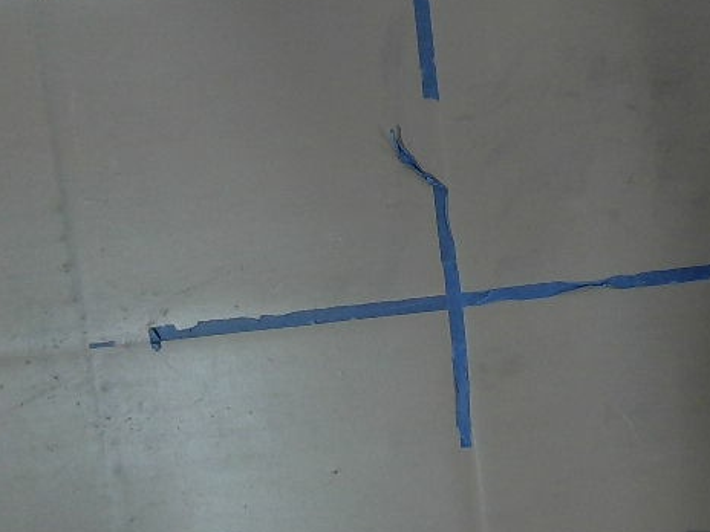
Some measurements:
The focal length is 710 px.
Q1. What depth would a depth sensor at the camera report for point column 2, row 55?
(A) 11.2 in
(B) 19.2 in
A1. (B) 19.2 in

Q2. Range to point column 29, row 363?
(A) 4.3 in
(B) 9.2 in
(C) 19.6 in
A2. (C) 19.6 in

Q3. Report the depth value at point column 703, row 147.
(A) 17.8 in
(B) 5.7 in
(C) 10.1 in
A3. (A) 17.8 in

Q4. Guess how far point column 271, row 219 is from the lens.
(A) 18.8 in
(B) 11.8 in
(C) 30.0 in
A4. (A) 18.8 in

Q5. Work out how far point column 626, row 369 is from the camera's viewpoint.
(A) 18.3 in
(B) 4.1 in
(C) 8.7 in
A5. (A) 18.3 in

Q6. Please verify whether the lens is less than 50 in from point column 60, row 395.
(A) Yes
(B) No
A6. (A) Yes

